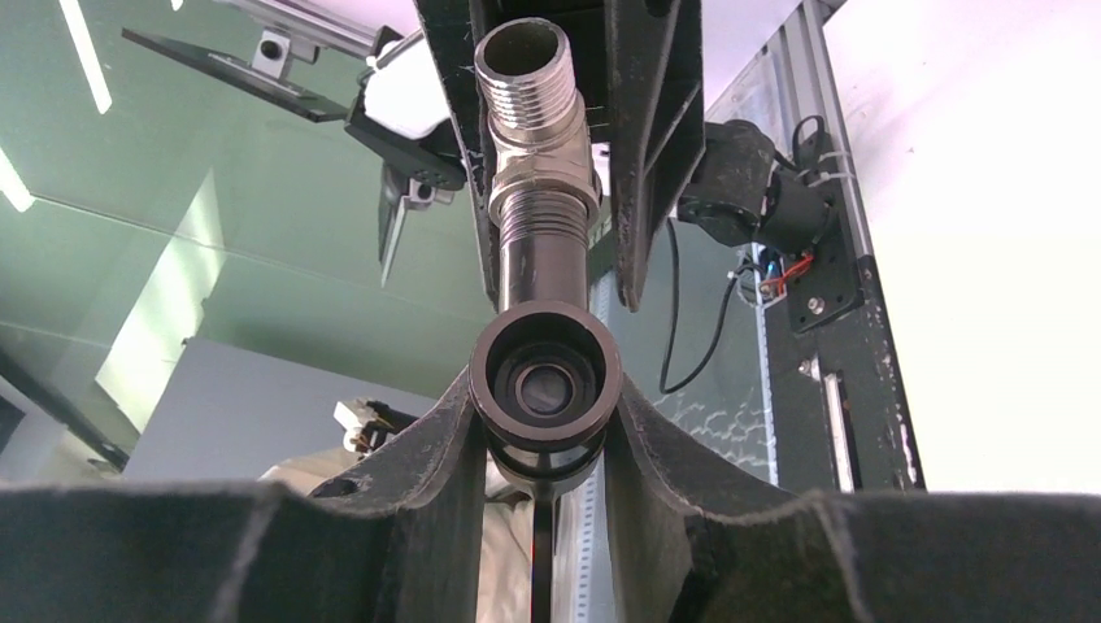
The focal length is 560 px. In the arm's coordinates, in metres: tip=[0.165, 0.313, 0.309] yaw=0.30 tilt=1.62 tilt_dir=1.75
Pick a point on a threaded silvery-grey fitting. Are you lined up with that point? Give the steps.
Threaded silvery-grey fitting: at (544, 191)
Going straight down, the gripper lands: right of the image
Offset right in the image: about 0.043 m (measured parallel to the ground, though from here the point appears left of the landing spot)
Offset up in the image: about 0.012 m
Image right, in the arm's axes = (cos(yaw), sin(yaw)) = (cos(0.30), sin(0.30)) = (0.955, 0.296)
Image up, in the arm's axes = (-sin(yaw), cos(yaw)) = (-0.296, 0.955)
Move = offset right * image right + offset up * image up = 0.043 * (0.955, 0.296) + 0.012 * (-0.296, 0.955) = (0.038, 0.024) m
Target = tip + move = (0.165, 0.313) + (0.038, 0.024) = (0.203, 0.337) m
Distance to move = sqrt(0.038^2 + 0.024^2) = 0.045 m
Lined up (within 0.02 m)? 0.045 >= 0.02, so no
